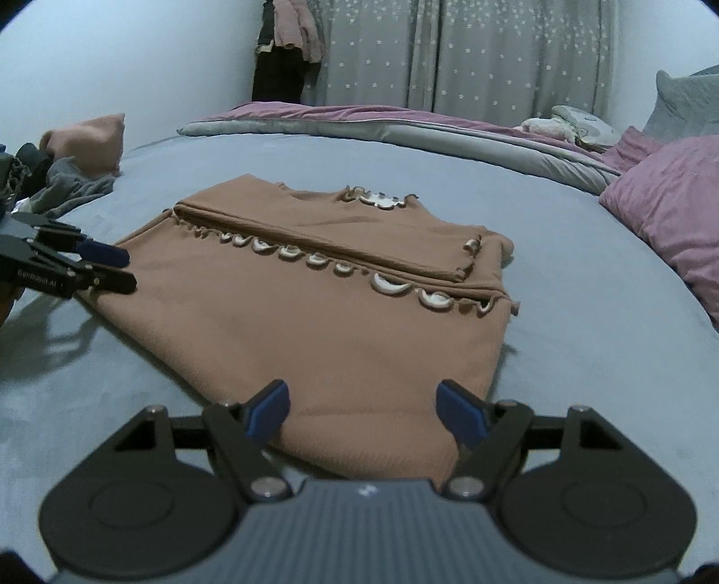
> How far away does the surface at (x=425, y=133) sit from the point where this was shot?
869 millimeters
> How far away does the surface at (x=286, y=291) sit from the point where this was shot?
233 millimeters
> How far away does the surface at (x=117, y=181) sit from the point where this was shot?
569 millimeters
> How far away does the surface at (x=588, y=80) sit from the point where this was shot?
1487 millimeters
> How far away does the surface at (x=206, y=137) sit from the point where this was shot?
1076 millimeters
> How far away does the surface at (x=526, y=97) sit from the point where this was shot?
1703 millimeters
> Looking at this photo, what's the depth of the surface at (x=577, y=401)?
171 millimeters
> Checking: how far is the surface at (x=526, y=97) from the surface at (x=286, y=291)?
2319 millimeters
